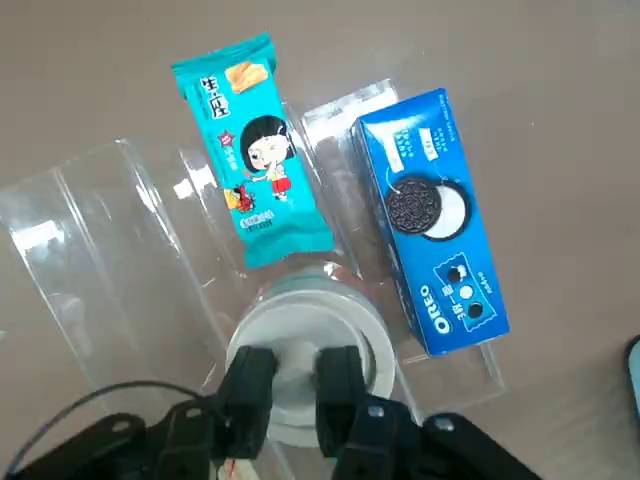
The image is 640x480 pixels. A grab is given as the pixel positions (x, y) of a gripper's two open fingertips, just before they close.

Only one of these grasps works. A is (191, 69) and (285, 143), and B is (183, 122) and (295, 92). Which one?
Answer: B

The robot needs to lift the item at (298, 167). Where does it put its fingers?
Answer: [[208, 178], [315, 144]]

